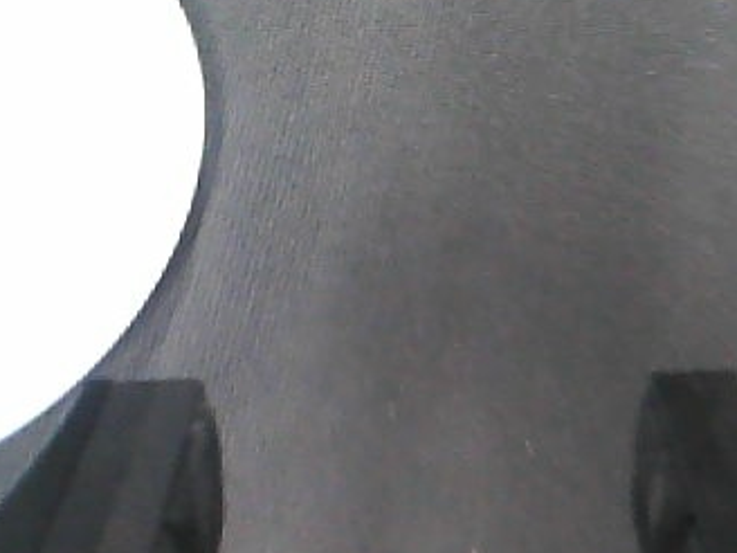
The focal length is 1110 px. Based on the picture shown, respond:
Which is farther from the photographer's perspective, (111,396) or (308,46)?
(308,46)

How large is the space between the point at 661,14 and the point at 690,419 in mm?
271

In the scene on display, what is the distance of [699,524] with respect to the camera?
0.299ft

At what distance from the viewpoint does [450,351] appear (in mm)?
322

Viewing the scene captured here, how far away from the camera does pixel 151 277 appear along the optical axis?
0.323m

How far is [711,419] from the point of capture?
0.102 metres

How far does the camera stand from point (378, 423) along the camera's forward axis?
0.317m

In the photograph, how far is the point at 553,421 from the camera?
31.5 cm

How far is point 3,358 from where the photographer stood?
312mm

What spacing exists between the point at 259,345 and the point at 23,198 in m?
0.081

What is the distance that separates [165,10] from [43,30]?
0.038 m

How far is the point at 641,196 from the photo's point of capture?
331mm

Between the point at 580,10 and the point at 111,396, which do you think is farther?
the point at 580,10

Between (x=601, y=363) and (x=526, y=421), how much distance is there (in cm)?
2.7

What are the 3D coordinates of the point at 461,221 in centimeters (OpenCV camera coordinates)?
(2.8, -1.6, 33.2)

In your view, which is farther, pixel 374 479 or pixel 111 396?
pixel 374 479

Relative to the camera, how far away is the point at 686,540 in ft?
0.307

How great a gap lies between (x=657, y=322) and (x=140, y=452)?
0.793 ft

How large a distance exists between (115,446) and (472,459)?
0.718 feet

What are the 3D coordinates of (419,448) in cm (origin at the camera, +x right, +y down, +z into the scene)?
(1.4, 4.7, 31.5)

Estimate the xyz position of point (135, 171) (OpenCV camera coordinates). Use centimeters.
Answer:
(-6.8, -3.1, 32.5)
